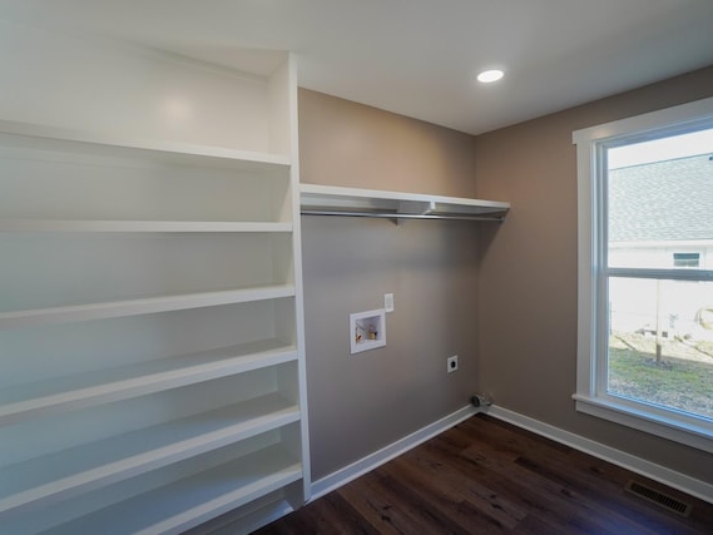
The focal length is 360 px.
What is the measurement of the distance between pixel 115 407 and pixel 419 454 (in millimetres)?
1930

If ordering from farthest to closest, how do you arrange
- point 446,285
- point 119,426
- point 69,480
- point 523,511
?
point 446,285, point 523,511, point 119,426, point 69,480

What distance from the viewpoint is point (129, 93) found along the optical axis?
1611 mm

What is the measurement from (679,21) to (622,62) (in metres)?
0.34

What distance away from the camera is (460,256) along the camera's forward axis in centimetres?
297

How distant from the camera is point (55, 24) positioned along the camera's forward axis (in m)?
1.43

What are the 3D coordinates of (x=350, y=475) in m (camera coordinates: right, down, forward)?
(-0.04, 1.34, 2.31)

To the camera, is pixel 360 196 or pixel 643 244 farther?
pixel 643 244

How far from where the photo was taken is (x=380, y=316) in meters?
2.46

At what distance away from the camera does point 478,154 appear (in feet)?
10.1

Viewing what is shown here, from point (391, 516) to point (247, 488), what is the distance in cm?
85

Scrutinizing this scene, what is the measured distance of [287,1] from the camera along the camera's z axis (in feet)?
4.39

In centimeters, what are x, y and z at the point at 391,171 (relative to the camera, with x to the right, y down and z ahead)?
(25, -68, 252)

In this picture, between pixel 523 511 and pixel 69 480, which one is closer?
pixel 69 480

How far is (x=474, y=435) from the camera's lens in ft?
9.08

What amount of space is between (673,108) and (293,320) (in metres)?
2.46

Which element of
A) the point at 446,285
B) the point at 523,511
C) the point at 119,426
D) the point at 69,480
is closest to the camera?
the point at 69,480

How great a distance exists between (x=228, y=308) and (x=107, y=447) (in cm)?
74

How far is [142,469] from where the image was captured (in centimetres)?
139

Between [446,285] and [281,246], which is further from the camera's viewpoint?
[446,285]

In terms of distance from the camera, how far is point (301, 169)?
209 cm

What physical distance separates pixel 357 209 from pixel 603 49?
150cm

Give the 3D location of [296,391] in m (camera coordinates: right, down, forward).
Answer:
(-0.29, 0.61, 1.77)
